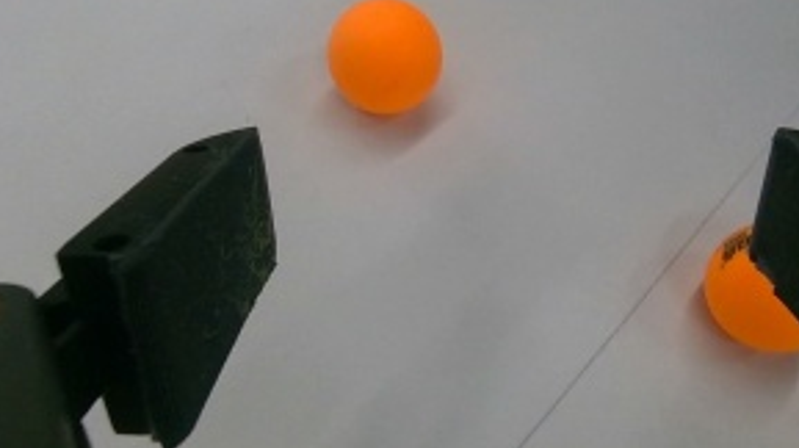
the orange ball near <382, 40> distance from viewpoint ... 196 mm
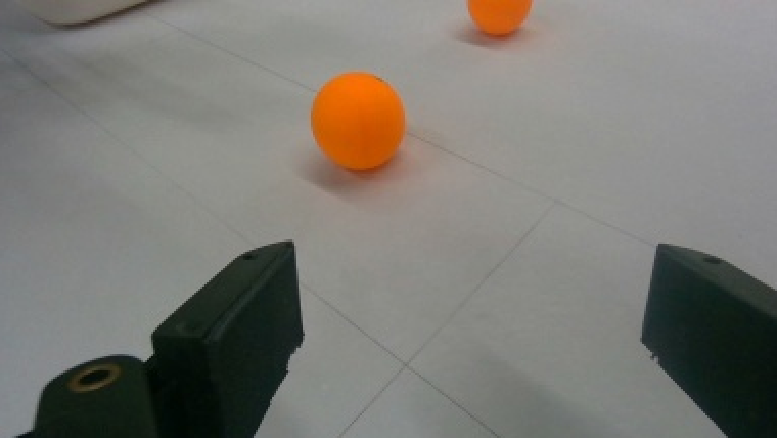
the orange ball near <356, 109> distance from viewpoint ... 175 mm
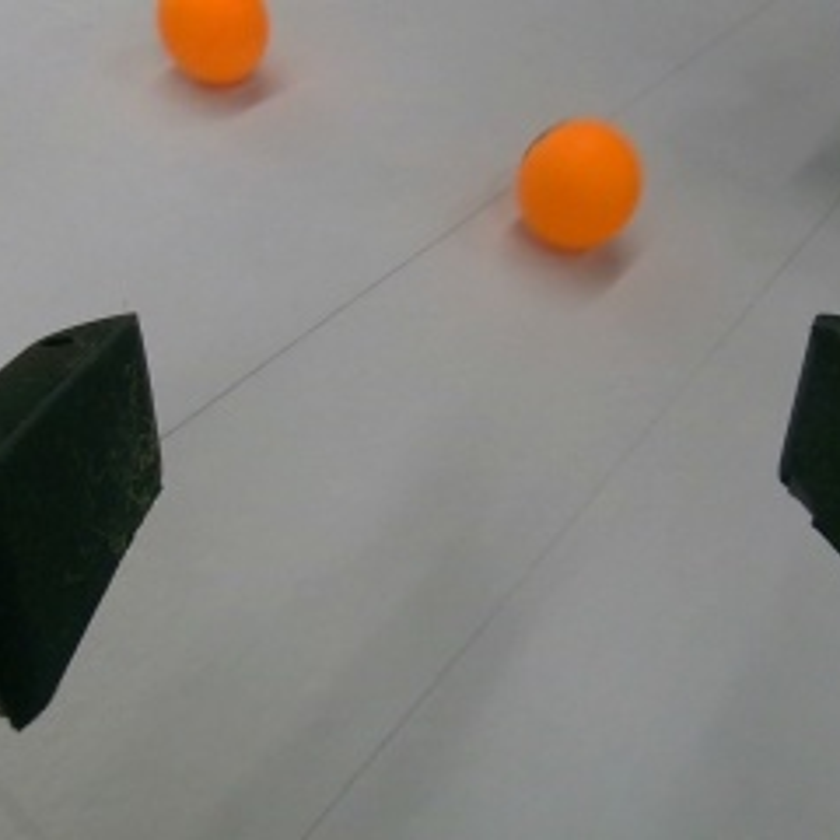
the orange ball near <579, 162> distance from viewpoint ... 229 mm
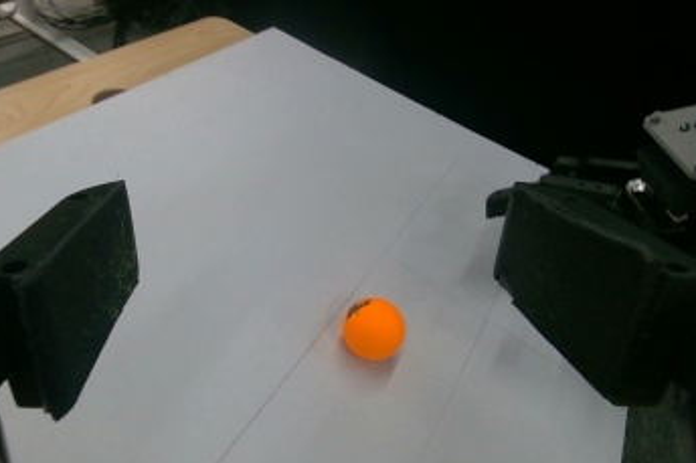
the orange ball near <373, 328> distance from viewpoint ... 269 mm
